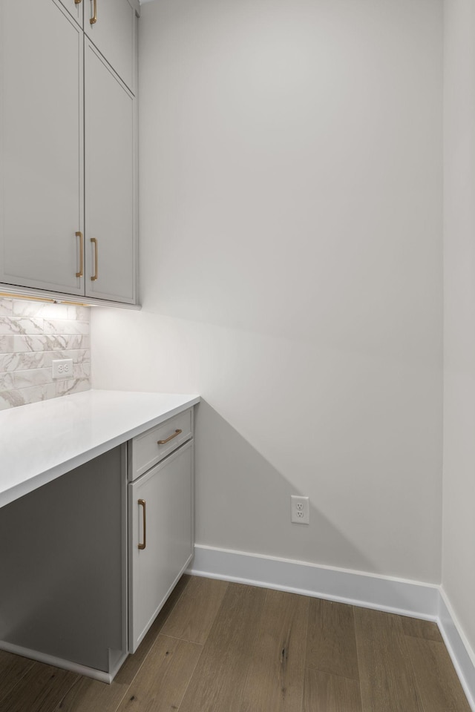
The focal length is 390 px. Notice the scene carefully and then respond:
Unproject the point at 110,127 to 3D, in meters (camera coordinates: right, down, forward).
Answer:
(-0.56, -1.00, 1.69)

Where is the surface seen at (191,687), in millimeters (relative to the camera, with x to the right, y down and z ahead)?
(-148, 1078, 1254)

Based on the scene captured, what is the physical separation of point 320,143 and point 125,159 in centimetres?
90

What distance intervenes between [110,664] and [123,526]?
47 centimetres

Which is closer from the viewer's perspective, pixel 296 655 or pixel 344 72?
pixel 296 655

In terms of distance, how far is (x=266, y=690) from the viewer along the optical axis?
4.11ft

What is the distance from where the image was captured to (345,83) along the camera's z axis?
66.1 inches

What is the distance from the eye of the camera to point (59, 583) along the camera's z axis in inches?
50.0

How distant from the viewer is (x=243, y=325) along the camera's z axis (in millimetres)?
1812

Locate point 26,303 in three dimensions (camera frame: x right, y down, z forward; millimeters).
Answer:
(-893, -221, 1634)

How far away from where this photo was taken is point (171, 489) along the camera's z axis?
1592mm

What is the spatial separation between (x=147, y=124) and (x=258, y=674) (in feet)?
7.77

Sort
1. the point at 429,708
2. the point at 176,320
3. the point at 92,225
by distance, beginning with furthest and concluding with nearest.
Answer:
the point at 176,320 > the point at 92,225 > the point at 429,708

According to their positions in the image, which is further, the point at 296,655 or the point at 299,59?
the point at 299,59

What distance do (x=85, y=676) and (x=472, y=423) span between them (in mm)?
1544

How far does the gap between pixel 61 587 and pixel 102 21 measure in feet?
7.22

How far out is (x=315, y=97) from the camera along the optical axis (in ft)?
5.63

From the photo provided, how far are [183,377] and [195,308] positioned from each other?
0.34 meters

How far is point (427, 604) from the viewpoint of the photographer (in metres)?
1.61

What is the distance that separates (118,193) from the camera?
1.76 m

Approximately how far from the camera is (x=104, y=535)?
125 cm

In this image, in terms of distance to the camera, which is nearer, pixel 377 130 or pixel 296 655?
pixel 296 655

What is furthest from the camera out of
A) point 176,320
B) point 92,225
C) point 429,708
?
point 176,320
